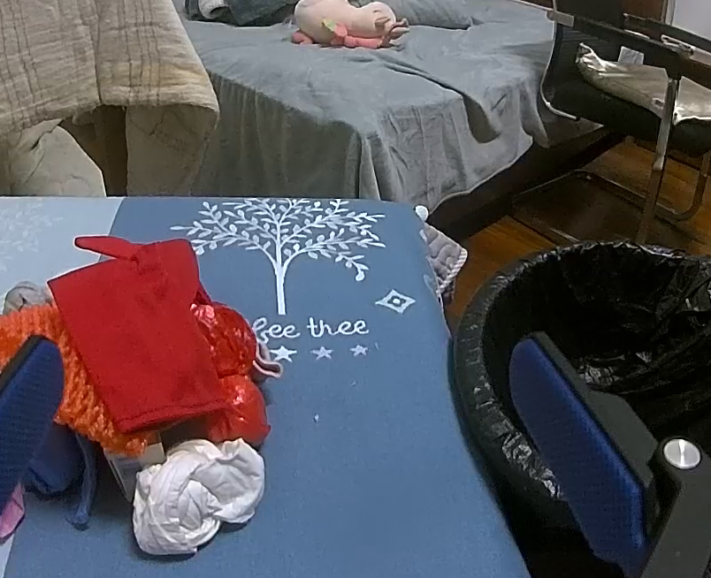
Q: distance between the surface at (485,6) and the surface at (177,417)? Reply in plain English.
My estimate is 7.6 ft.
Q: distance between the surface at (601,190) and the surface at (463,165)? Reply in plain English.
My estimate is 2.6 ft.
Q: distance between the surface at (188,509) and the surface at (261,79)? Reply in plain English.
My estimate is 3.5 ft.
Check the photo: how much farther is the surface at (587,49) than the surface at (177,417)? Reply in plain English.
The surface at (587,49) sits 3.6 ft further back.
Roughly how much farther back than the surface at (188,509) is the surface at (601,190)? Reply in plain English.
Roughly 5.0 ft.
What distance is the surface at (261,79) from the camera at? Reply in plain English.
Approximately 3.7 ft.
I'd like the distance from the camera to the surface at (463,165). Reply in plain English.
About 4.1 ft from the camera.
